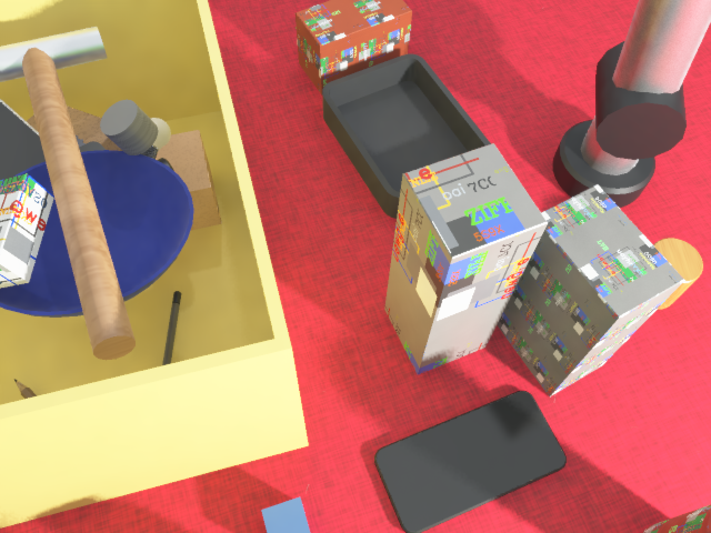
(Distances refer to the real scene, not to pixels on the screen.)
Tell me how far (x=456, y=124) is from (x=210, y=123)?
10.73 inches

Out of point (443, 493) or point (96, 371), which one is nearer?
point (443, 493)

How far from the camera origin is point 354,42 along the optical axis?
28.30 inches

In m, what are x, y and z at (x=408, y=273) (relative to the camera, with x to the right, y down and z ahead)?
(0.041, 0.006, 0.512)

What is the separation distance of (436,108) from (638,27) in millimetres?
256

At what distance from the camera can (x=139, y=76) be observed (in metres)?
0.670

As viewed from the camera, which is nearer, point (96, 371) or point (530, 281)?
point (530, 281)

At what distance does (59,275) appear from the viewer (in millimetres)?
506

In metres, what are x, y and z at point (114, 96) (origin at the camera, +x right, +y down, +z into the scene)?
(-0.251, -0.178, 0.684)

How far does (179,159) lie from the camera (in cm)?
62.0

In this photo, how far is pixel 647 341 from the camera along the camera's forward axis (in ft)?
2.024

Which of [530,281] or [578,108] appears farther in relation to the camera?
[578,108]

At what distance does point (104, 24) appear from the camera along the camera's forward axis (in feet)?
2.001

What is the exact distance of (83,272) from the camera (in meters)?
0.415

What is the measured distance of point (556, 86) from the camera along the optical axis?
2.544 ft

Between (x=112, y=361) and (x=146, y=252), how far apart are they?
0.132 m

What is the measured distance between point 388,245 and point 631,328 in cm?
24.7
